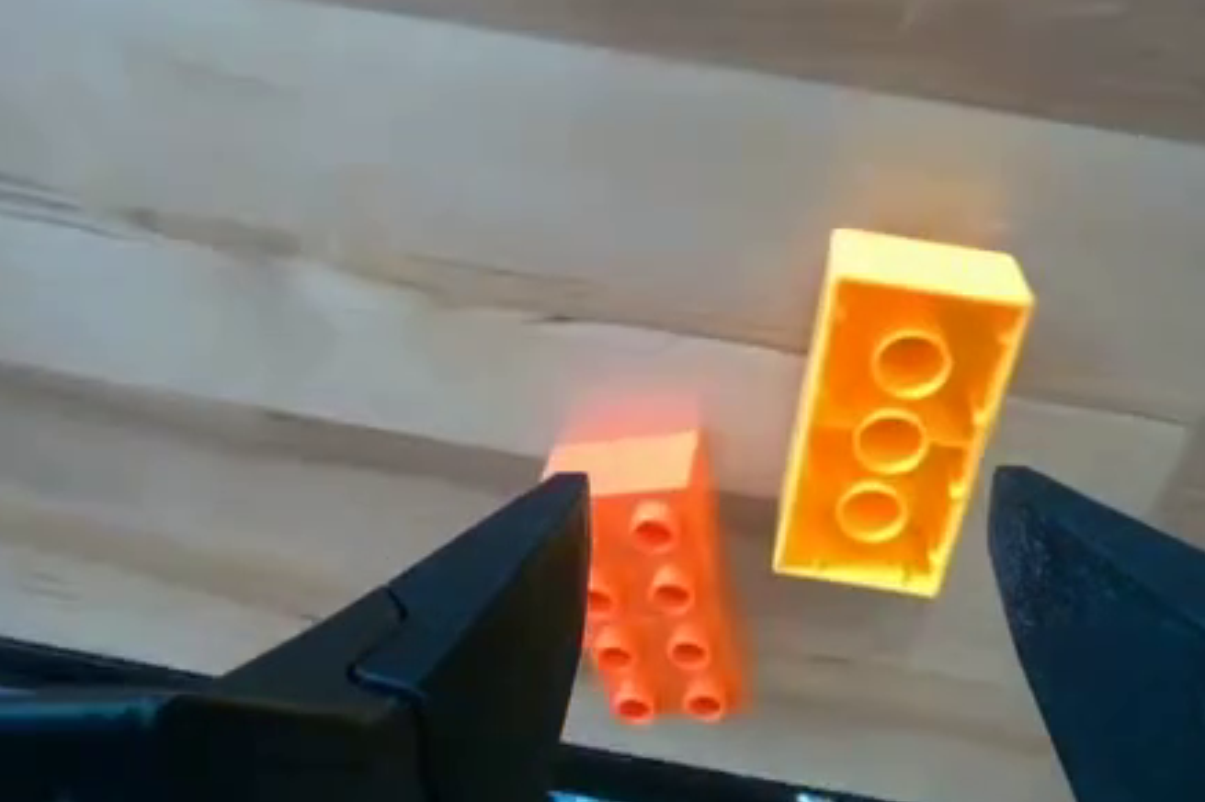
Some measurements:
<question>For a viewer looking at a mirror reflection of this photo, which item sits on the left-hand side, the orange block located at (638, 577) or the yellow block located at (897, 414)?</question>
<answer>the yellow block</answer>
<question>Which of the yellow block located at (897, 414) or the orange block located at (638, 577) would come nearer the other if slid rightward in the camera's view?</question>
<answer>the orange block</answer>
